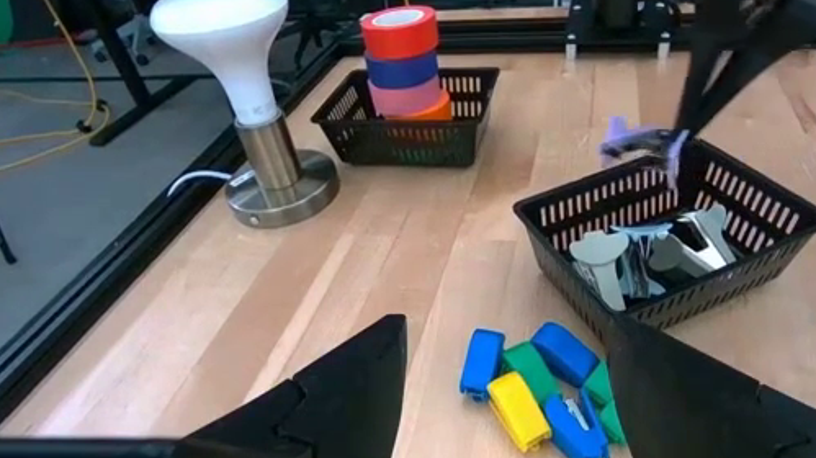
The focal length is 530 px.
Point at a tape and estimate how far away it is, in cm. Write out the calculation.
Position in the image: (398, 28)
Edge pixels: (364, 38), (437, 27)
Span in pixels = √((437 - 364)² + (38 - 27)²) = 74 px
Real span ≈ 6.1 cm
Depth = focal length × real span / span in pixels = 530 × 6.1 / 74 = 43.7 cm
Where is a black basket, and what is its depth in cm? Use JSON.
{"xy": [373, 141], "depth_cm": 48.4}
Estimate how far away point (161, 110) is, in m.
3.01
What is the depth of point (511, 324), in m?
0.34
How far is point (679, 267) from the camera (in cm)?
32.4
